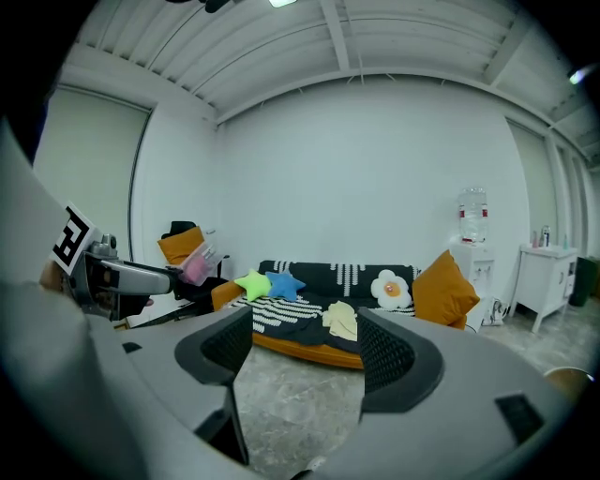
**In this picture, how far from the camera is the point at (184, 179), in centimeters? A rough figure will do. Write numbers in words.**
one hundred thirty-six centimetres

**In this picture, how far from the camera is the point at (402, 134), in centimeters? A rough figure will do. Write numbers in words.**
ninety-eight centimetres

**Could you check if the point at (301, 175) is closer to the camera than 200 centimetres?**
yep

**distance from camera to the point at (341, 139), in centimeters? A rough figure will do. Write numbers in words.**
one hundred nineteen centimetres

**Which is the closer of the two, the point at (330, 271) or the point at (234, 135)?**
the point at (330, 271)

**The point at (374, 254) closer than 90 centimetres to the lens?**
nope

**Now find how far the point at (330, 271) is from the point at (341, 139). Give it in centimeters. A rough figure will do. Write numbers in words.**
one hundred twenty-eight centimetres

